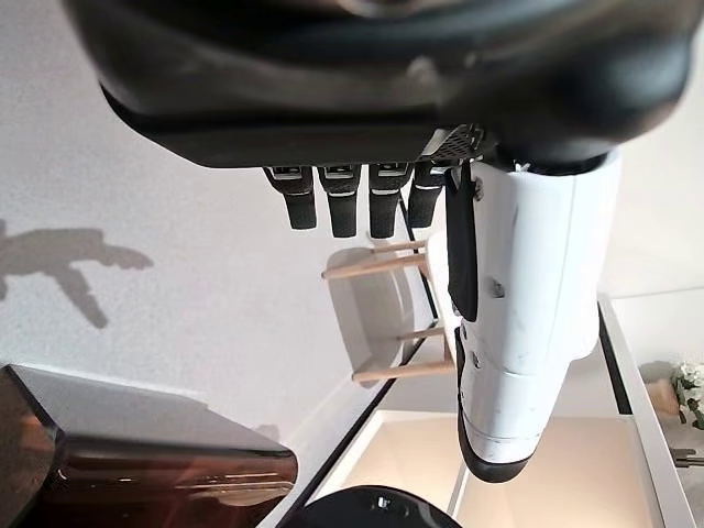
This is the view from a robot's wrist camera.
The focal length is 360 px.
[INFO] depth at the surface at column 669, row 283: 133.1 centimeters
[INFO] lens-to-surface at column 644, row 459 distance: 67.5 centimeters
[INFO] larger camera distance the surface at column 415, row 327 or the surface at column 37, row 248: the surface at column 415, row 327
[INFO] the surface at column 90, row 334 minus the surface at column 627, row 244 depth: -73.7 centimeters
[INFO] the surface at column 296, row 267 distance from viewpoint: 100.3 centimeters
